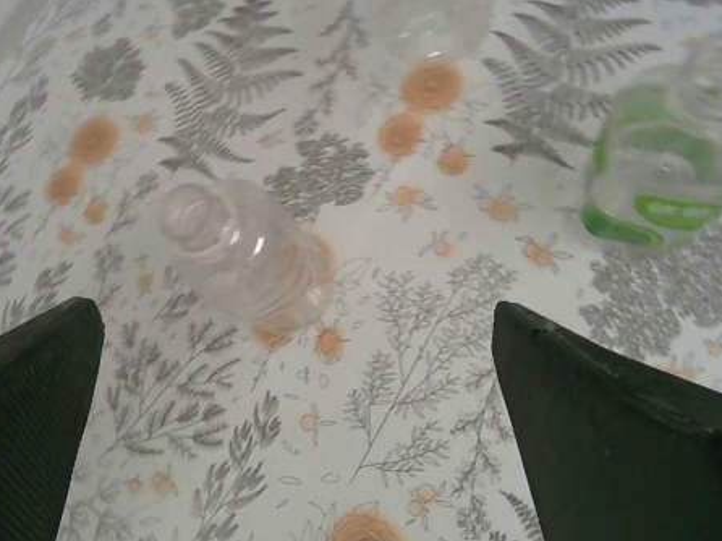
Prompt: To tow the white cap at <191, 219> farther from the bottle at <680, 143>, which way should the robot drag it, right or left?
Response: left

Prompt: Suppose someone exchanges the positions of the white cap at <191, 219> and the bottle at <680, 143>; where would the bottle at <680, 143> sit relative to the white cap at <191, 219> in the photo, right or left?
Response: left

